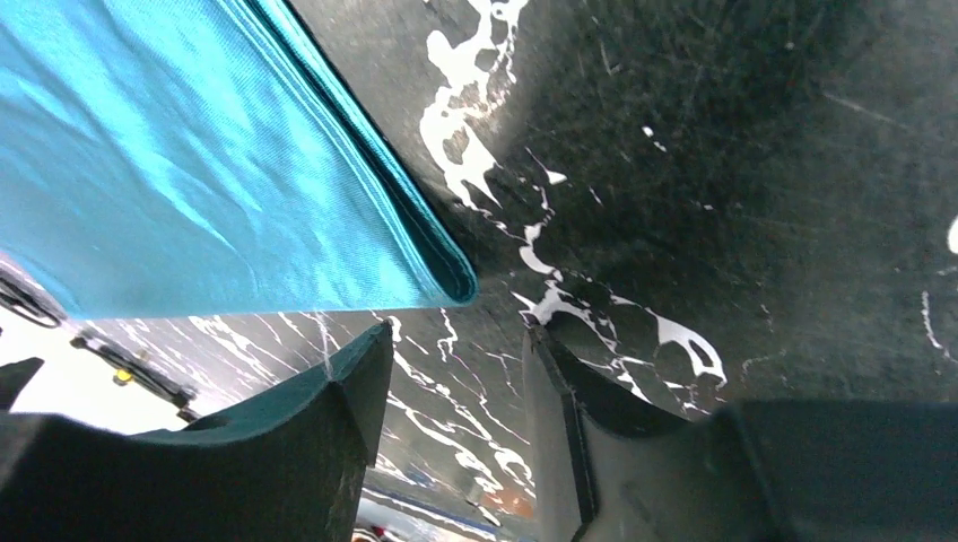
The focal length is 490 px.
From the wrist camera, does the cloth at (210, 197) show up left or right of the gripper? Left.
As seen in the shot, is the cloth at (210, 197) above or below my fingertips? Above.
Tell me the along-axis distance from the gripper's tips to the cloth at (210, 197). 54 mm.
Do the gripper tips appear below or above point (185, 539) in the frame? Above.
